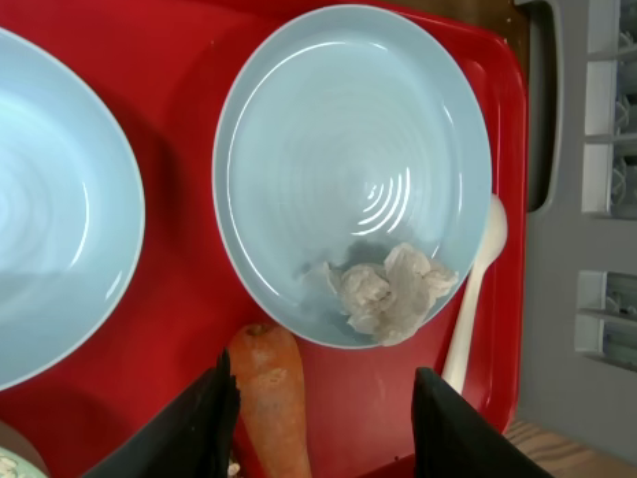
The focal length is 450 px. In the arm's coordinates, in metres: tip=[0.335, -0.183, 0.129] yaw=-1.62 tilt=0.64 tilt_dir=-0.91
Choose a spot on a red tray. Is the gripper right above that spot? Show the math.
Red tray: at (156, 41)
Spot straight below the gripper: (180, 286)
Gap right in the image ~ -0.011 m
Gap up in the image ~ 0.115 m
Image right, in the arm's axes = (cos(yaw), sin(yaw)) = (cos(-1.62), sin(-1.62)) = (-0.049, -0.999)
Image up, in the arm's axes = (-sin(yaw), cos(yaw)) = (0.999, -0.049)
Move = gap right * image right + gap up * image up = -0.011 * (-0.049, -0.999) + 0.115 * (0.999, -0.049) = (0.115, 0.005) m
New position = tip + move = (0.335, -0.183) + (0.115, 0.005) = (0.450, -0.178) m
Distance to move = sqrt(0.115**2 + 0.005**2) = 0.115 m
Lined up (within 0.02 m)? 0.115 >= 0.02, so no
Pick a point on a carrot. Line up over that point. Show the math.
Carrot: at (263, 349)
Spot straight below the gripper: (180, 286)
Gap right in the image ~ 0.030 m
Gap up in the image ~ -0.027 m
Image right, in the arm's axes = (cos(yaw), sin(yaw)) = (cos(-1.62), sin(-1.62)) = (-0.049, -0.999)
Image up, in the arm's axes = (-sin(yaw), cos(yaw)) = (0.999, -0.049)
Move = gap right * image right + gap up * image up = 0.030 * (-0.049, -0.999) + (-0.027) * (0.999, -0.049) = (-0.028, -0.029) m
New position = tip + move = (0.335, -0.183) + (-0.028, -0.029) = (0.307, -0.212) m
Distance to move = sqrt((-0.028)**2 + (-0.029)**2) = 0.040 m
Lined up before the move (within 0.02 m)? 0.040 >= 0.02, so no
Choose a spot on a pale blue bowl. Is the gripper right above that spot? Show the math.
Pale blue bowl: at (352, 149)
Spot straight below the gripper: (180, 286)
Gap right in the image ~ 0.097 m
Gap up in the image ~ 0.073 m
Image right, in the arm's axes = (cos(yaw), sin(yaw)) = (cos(-1.62), sin(-1.62)) = (-0.049, -0.999)
Image up, in the arm's axes = (-sin(yaw), cos(yaw)) = (0.999, -0.049)
Move = gap right * image right + gap up * image up = 0.097 * (-0.049, -0.999) + 0.073 * (0.999, -0.049) = (0.068, -0.100) m
New position = tip + move = (0.335, -0.183) + (0.068, -0.100) = (0.403, -0.283) m
Distance to move = sqrt(0.068**2 + (-0.100)**2) = 0.121 m
Lined up (within 0.02 m)? 0.121 >= 0.02, so no
